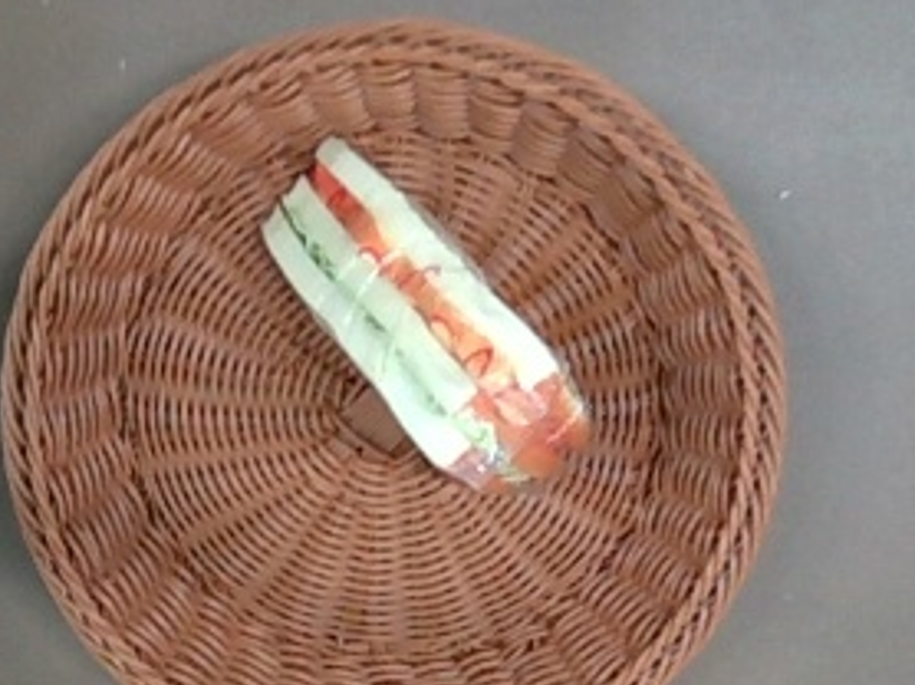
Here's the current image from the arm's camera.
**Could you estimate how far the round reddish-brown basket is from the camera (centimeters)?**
54.1

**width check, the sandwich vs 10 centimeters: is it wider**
Nope.

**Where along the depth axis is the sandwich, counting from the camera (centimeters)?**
42.7

